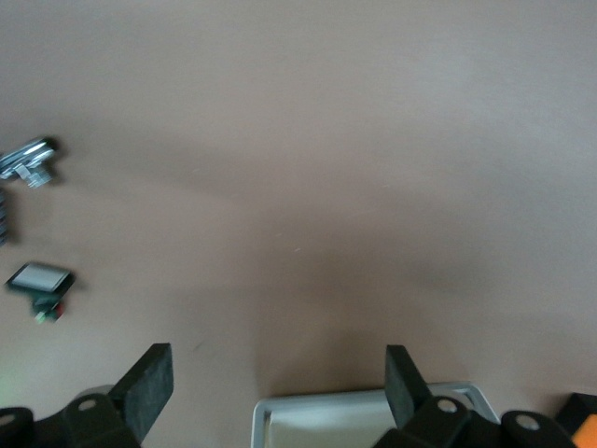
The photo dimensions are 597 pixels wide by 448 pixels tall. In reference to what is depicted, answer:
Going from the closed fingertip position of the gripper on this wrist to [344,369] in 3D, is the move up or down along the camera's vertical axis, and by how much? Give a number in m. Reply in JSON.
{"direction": "down", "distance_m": 0.113}

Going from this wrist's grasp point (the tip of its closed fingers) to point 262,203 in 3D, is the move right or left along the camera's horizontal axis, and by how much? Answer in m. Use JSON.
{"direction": "left", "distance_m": 0.027}

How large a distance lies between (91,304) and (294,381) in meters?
0.256

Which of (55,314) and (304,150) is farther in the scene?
(55,314)

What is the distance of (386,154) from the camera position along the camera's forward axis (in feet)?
1.096

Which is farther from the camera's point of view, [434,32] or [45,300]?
[45,300]

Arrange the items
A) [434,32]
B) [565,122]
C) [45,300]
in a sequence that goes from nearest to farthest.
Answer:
[434,32]
[565,122]
[45,300]

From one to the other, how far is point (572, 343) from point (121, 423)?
20.37 inches

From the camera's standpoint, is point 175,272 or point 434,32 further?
point 175,272

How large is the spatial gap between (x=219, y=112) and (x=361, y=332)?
0.286 m

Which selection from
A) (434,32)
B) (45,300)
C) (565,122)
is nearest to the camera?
(434,32)

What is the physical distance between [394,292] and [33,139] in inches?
15.13

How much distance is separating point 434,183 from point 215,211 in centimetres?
21.4

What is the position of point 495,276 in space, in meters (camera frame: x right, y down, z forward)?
(0.213, 0.053, 0.393)

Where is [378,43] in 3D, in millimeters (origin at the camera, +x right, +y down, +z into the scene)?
(63, -151, 294)

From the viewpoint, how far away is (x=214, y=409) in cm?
47.6

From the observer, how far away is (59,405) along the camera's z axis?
47.0 centimetres

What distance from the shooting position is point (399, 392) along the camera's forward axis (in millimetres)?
129

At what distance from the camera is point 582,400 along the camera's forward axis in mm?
461

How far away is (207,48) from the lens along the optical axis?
294 mm

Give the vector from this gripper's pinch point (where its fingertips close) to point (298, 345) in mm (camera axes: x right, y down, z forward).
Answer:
(6, 78, 266)

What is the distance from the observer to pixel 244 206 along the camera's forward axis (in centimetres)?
35.4

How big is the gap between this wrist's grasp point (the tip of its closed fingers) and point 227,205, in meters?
0.216

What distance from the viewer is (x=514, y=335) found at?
429mm

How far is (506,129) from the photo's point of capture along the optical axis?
12.81 inches

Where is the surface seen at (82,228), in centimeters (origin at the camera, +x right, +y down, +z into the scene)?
(-22.1, 0.0, 36.2)

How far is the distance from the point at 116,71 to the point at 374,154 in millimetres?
234
